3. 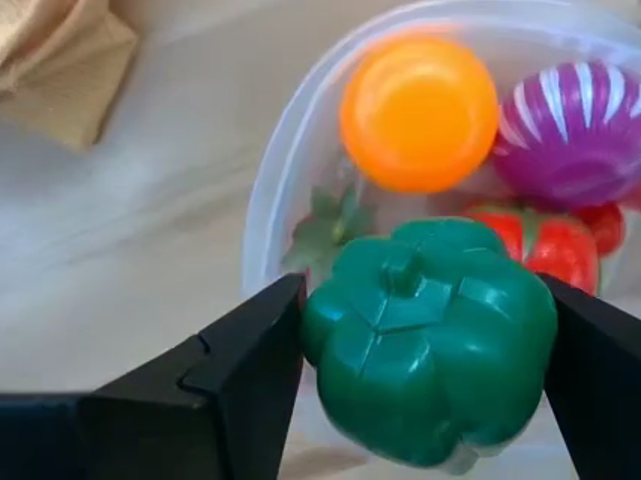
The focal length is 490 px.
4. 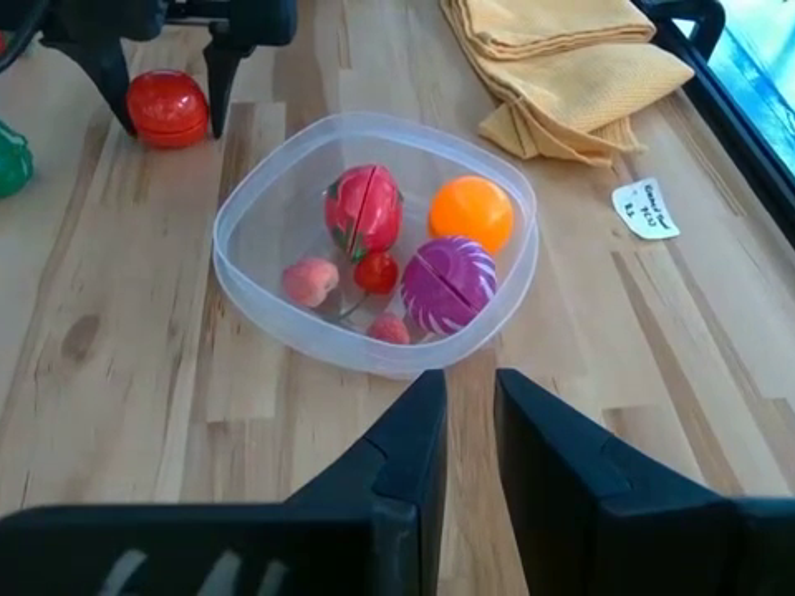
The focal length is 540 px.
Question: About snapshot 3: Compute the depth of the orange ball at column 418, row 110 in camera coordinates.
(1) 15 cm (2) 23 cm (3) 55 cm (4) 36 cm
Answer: 1

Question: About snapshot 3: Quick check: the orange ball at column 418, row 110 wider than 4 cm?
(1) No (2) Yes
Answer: 2

